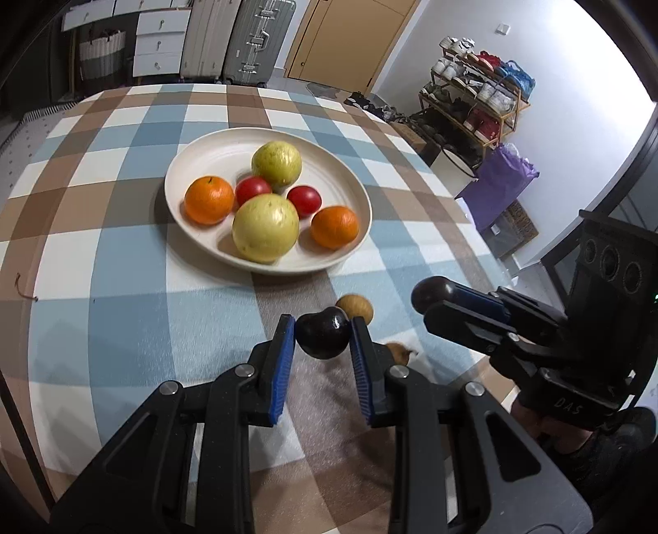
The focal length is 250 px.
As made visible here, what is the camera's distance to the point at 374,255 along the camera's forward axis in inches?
9.83

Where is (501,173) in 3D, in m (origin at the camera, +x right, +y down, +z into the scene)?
(0.944, -0.441, 1.029)

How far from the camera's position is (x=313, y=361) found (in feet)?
0.544

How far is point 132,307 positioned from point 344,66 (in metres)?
2.558

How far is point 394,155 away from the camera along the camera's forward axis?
0.431m

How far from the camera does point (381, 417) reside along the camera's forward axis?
0.065 m

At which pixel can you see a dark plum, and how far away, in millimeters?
(323, 334), 112 millimeters

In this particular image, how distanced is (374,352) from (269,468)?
0.107m

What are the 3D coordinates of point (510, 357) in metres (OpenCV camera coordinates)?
(0.094, 0.050, 0.093)

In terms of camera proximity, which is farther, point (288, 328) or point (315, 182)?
point (315, 182)

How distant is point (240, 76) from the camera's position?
4.300 ft

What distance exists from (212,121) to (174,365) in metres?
0.313

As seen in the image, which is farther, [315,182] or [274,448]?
[315,182]

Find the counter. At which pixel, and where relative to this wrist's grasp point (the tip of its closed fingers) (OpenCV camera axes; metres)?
[123, 279], offset (-0.144, -0.018, 0.011)

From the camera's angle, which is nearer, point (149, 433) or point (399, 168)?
point (149, 433)

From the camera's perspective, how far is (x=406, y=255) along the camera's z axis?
0.886ft

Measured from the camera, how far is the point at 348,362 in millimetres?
175

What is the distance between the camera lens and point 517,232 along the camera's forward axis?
1.153 m

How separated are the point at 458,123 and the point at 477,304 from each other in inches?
61.86

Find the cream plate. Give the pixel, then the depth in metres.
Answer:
[193,164], 0.212 metres
